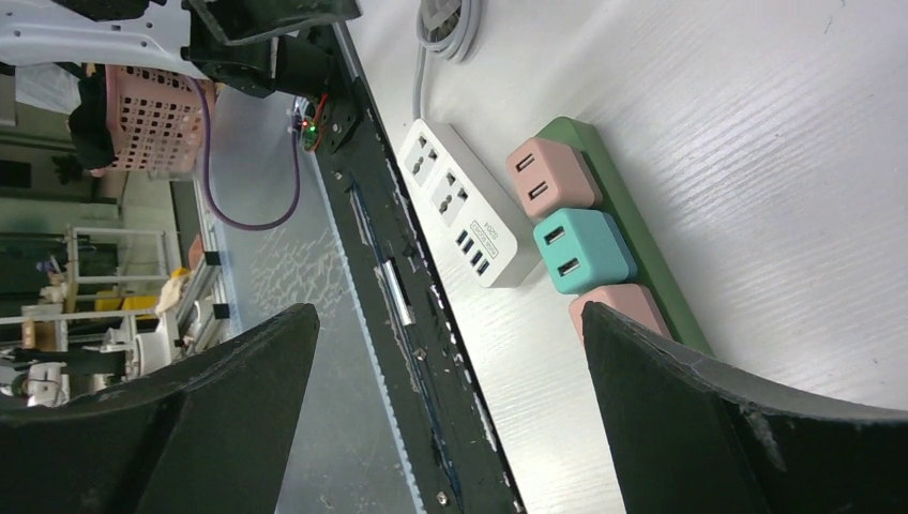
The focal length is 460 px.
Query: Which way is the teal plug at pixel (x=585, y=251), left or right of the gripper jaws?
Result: Confirmed: right.
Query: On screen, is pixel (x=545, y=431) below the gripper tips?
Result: Yes.
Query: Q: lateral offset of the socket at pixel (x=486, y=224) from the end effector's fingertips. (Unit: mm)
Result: For the socket at pixel (x=486, y=224): 26 mm to the right.
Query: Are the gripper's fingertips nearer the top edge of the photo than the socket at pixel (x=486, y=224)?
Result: No.
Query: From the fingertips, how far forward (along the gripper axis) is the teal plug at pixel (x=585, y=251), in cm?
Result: 6.1 cm in the pointing direction.
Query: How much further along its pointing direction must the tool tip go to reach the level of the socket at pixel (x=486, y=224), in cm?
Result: 14.5 cm.
